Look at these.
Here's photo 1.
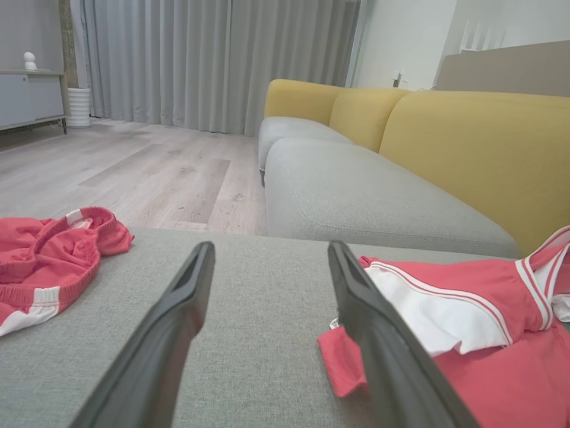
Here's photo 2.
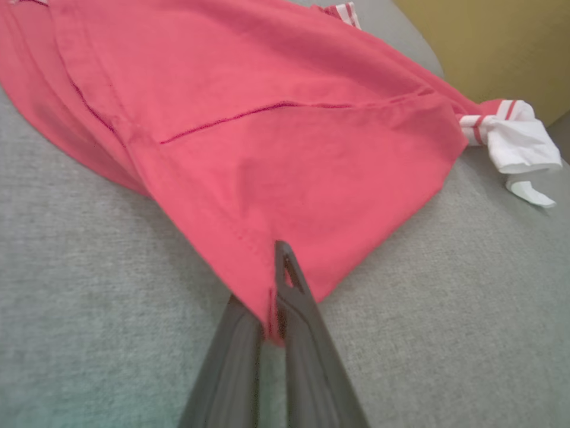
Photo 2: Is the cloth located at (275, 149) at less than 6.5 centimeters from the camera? no
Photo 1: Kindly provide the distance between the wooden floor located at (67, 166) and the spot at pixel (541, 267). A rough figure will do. 213 centimeters
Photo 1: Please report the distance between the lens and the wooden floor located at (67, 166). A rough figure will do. 168 centimeters
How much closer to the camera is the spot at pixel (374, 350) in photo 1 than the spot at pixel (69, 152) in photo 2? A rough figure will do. 3 centimeters
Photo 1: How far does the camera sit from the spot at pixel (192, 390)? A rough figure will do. 20 centimeters
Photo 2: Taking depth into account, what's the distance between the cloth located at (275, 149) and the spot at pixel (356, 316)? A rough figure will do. 8 centimeters
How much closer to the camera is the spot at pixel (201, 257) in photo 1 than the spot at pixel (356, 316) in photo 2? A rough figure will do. 2 centimeters
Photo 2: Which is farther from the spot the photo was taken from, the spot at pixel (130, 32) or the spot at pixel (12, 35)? the spot at pixel (130, 32)
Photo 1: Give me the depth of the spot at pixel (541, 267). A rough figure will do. 35 centimeters
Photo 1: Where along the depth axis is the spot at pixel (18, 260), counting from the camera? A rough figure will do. 26 centimeters
